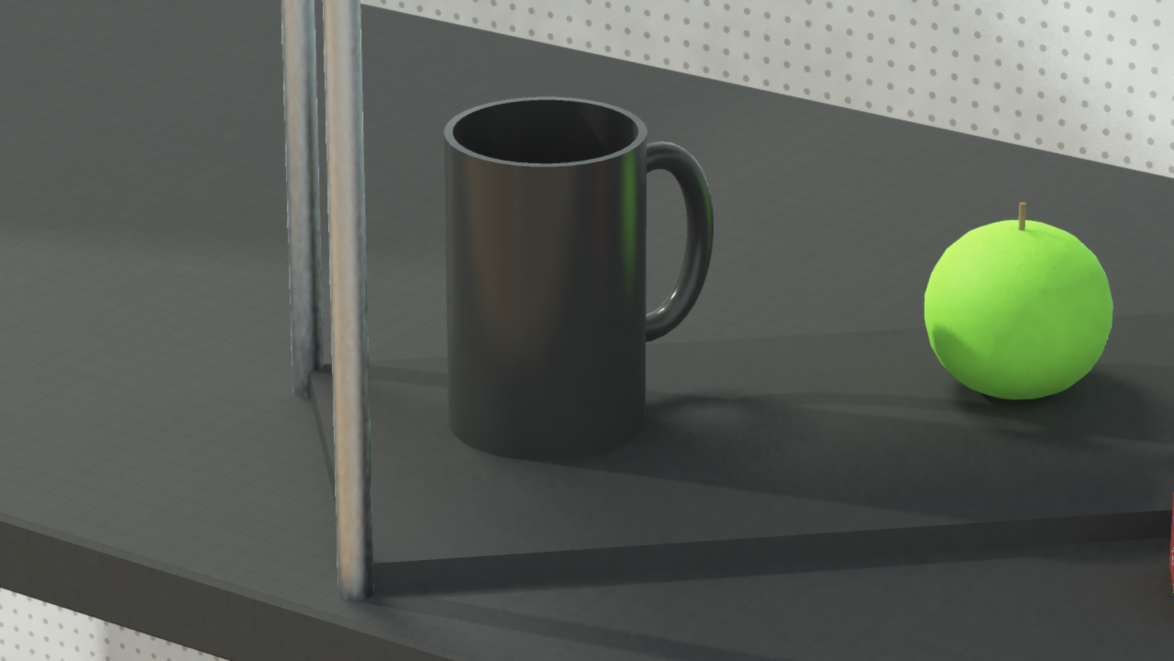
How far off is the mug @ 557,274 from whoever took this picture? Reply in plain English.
About 1.50 meters.
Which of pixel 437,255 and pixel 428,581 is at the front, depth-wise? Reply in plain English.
Pixel 428,581, I think.
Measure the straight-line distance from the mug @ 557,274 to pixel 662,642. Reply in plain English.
The distance is about 0.15 meters.
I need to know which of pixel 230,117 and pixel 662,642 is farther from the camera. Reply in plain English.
Pixel 230,117 is the more distant one.
